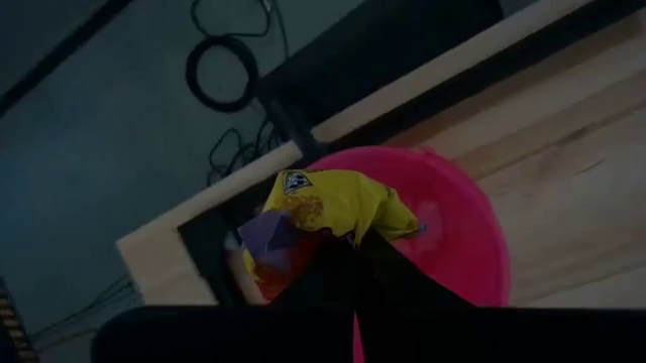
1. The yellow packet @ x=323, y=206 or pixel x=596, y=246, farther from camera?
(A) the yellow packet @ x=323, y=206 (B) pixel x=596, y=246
B
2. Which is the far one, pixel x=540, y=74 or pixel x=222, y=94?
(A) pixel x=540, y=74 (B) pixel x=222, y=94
B
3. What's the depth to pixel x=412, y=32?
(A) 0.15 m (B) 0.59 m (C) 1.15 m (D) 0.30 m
B
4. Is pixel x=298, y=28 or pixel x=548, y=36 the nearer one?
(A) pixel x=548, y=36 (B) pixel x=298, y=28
A
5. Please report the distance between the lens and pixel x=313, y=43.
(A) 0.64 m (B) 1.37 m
A
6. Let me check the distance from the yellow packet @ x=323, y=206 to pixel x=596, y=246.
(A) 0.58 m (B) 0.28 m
B
